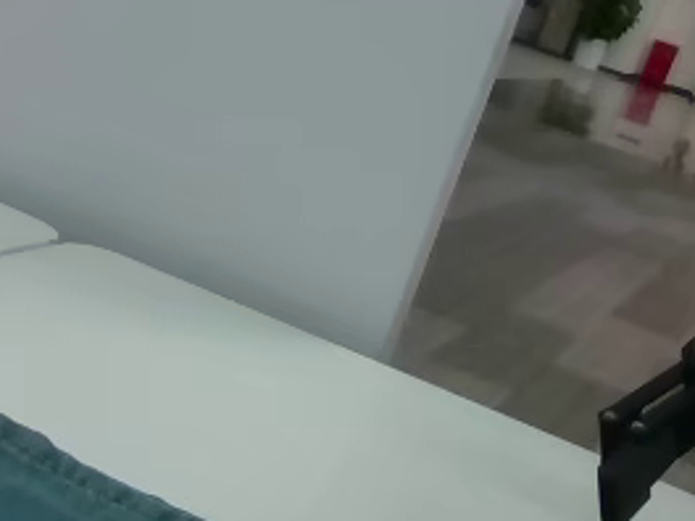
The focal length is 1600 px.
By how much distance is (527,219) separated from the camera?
219.86 inches

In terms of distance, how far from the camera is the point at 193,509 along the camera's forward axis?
63.4 centimetres

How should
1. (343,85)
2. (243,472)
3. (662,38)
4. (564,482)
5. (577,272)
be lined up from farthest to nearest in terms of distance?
(662,38) → (577,272) → (343,85) → (564,482) → (243,472)

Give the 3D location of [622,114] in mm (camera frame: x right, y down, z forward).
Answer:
(1087, -576, 6672)

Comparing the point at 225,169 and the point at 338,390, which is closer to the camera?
the point at 338,390

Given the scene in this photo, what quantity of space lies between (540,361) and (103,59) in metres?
3.080

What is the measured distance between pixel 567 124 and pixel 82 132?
5925 mm

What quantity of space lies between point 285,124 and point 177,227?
0.312ft

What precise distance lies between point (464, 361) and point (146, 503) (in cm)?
319.9

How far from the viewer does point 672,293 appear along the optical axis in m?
5.250

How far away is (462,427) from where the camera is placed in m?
0.856

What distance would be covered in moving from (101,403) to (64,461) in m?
0.093

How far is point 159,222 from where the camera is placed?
1004mm

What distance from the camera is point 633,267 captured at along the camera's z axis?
5.477m

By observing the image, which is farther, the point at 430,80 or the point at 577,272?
the point at 577,272

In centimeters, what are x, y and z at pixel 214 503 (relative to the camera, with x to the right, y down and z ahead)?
(-5.3, 9.9, 64.5)

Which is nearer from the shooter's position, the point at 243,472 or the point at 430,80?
the point at 243,472

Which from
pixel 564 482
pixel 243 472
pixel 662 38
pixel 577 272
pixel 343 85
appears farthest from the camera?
pixel 662 38

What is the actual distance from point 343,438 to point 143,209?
0.288 meters

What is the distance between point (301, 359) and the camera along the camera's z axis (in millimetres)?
880

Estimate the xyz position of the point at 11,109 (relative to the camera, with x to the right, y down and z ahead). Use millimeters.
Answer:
(-215, -98, 1024)

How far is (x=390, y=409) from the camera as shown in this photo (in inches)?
33.39

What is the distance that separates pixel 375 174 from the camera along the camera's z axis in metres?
0.959
